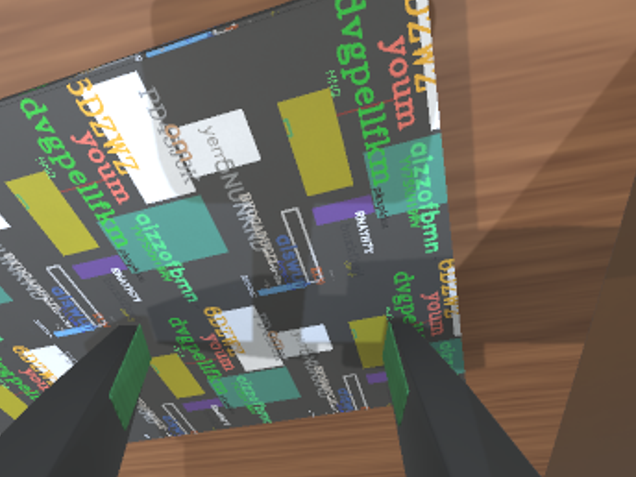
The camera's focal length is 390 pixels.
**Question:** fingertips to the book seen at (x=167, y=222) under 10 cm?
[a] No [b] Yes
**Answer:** b

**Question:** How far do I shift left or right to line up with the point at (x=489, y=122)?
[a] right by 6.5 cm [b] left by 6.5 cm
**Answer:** a

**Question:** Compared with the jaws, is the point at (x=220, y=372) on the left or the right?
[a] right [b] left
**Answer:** b

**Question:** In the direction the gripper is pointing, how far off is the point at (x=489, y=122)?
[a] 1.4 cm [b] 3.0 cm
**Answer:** a

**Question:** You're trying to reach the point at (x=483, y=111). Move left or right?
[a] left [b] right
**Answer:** b

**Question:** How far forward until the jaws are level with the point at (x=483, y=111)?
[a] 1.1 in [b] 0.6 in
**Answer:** b

